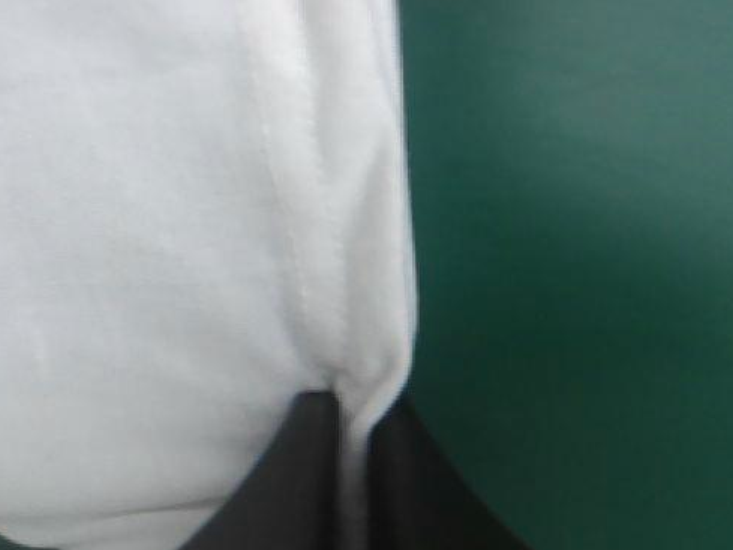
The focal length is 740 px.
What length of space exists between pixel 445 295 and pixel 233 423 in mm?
40

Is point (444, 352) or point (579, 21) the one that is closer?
point (579, 21)

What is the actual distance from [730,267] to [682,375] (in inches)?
0.70

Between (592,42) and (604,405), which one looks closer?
(592,42)

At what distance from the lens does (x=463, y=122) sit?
3.85 inches

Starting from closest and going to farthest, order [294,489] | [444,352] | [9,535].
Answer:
[294,489]
[444,352]
[9,535]

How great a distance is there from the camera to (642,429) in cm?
11.5

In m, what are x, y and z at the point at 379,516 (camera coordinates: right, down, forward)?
(0.002, 0.031, 0.095)

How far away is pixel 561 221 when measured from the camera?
0.337ft

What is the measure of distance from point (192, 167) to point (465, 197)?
38mm

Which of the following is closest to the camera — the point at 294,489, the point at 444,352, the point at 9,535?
the point at 294,489

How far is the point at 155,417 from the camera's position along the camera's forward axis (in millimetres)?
118

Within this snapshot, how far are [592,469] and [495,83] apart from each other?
0.206 ft

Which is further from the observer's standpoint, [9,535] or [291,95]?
[9,535]

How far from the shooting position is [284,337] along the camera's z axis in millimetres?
113

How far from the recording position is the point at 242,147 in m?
0.102

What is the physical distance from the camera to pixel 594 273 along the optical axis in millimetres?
106

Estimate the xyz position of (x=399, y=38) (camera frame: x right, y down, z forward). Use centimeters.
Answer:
(0.4, -3.0, 9.4)

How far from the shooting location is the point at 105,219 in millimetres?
106

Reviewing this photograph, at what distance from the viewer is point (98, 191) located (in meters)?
0.105

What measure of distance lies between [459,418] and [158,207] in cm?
5.6

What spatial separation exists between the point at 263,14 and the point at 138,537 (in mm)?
91

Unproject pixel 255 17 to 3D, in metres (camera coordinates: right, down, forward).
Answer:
(-0.014, -0.034, 0.095)
